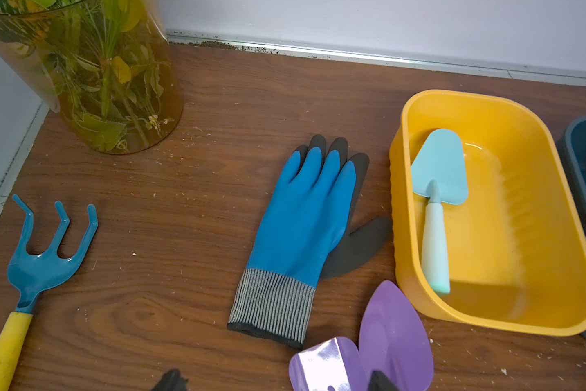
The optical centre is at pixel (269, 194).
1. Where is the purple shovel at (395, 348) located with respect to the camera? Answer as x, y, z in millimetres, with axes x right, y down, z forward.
[123, 123, 273]
